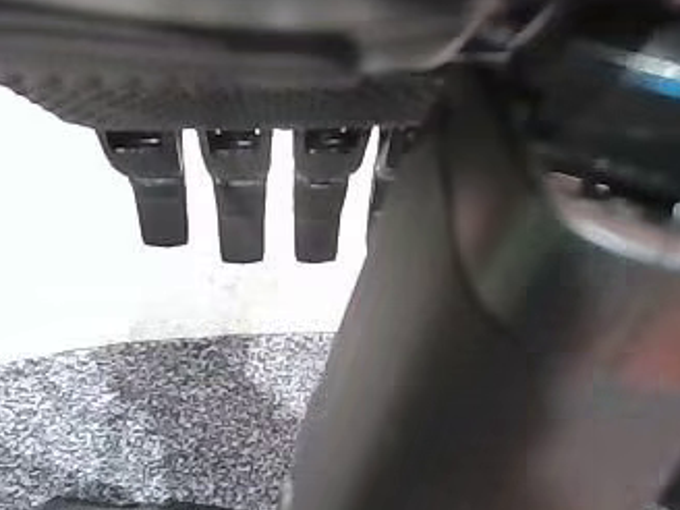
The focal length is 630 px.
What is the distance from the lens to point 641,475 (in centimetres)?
6.0

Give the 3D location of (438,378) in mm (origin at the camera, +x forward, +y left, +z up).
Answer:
(57, -9, -11)

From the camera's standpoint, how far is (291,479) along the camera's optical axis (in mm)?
80

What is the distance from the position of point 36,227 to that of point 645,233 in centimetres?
50.2

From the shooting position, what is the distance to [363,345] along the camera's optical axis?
0.065 m

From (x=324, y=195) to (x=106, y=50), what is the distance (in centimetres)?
11.6

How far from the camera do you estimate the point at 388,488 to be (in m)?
0.063

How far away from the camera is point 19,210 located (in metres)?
0.480

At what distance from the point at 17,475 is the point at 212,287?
0.197 meters

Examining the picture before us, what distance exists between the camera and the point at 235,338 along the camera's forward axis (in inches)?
19.58

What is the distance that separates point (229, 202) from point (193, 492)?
353 millimetres

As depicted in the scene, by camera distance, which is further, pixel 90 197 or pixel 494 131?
pixel 90 197

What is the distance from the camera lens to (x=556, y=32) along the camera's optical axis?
5.6 centimetres

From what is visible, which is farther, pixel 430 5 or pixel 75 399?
pixel 75 399

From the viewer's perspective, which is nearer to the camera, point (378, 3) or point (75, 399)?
point (378, 3)

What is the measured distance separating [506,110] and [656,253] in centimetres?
1.8

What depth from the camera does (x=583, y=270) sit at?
5.1cm

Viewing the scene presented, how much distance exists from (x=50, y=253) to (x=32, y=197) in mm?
48

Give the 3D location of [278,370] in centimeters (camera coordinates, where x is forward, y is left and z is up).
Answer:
(50.1, 5.0, -9.4)

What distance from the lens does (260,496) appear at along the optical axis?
47.4 centimetres

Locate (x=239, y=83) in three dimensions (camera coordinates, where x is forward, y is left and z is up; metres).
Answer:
(0.067, 0.011, 0.018)
